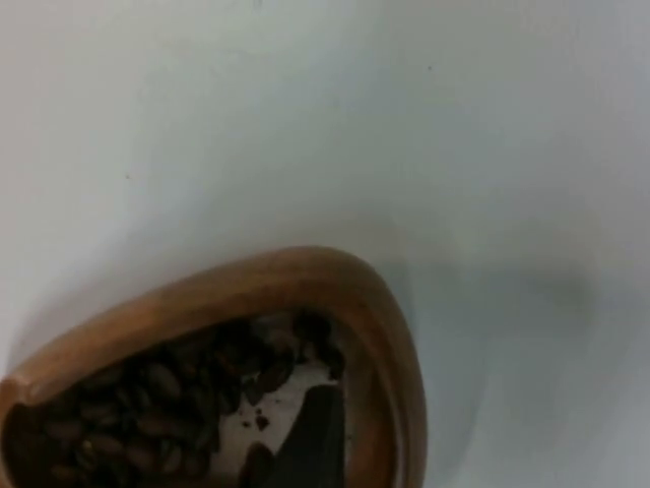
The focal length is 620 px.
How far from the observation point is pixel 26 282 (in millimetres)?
146

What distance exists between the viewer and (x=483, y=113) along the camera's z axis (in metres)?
0.142

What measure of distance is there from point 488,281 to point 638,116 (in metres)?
0.050

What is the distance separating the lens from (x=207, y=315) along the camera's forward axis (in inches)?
4.91

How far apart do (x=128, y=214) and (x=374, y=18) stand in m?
0.071

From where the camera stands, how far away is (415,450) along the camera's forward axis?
5.29 inches

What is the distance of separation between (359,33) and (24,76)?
2.94 inches

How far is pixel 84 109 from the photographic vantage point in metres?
0.140

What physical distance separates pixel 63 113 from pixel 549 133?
4.33 inches

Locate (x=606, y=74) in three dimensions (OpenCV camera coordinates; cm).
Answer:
(6.4, -4.2, 14.1)

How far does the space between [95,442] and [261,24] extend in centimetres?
10.0

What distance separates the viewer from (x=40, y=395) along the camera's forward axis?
0.128 m

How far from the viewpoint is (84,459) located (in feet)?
0.460

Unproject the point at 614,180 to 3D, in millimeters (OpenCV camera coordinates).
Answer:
(68, -19, 145)

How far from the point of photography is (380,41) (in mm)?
138

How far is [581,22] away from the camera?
0.139 m

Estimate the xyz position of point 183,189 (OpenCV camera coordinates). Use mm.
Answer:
(-32, -17, 143)

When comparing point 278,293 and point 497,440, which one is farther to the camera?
point 497,440

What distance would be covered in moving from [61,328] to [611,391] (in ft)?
0.441

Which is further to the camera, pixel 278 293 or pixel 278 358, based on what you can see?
pixel 278 358
